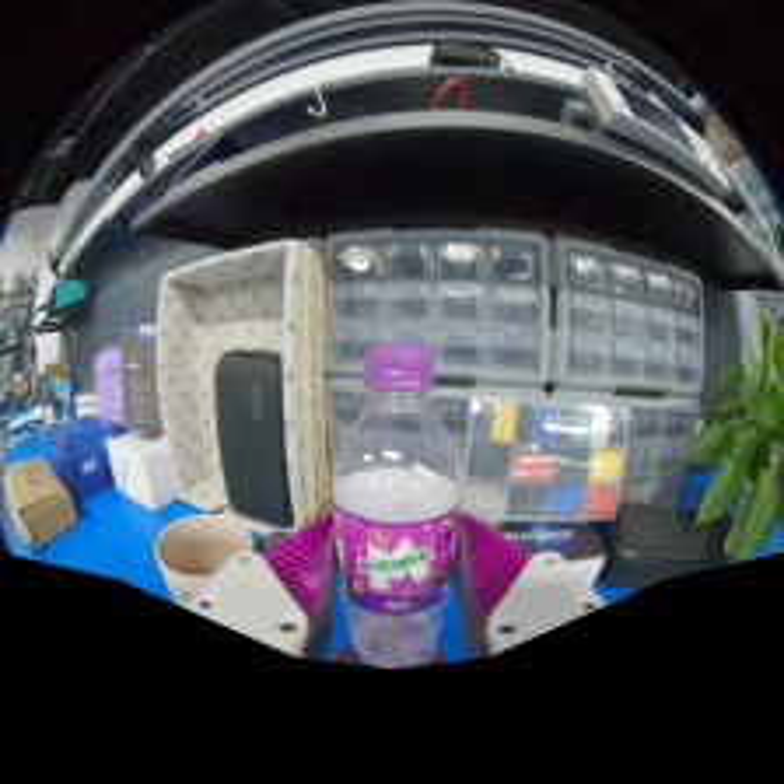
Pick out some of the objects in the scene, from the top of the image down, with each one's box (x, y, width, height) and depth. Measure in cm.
1. white fabric basket: [158, 242, 171, 286], 36.6 cm
2. dark gray box: [119, 326, 42, 108], 39.7 cm
3. black rectangular case: [214, 350, 80, 178], 30.7 cm
4. beige cup: [154, 514, 98, 92], 20.8 cm

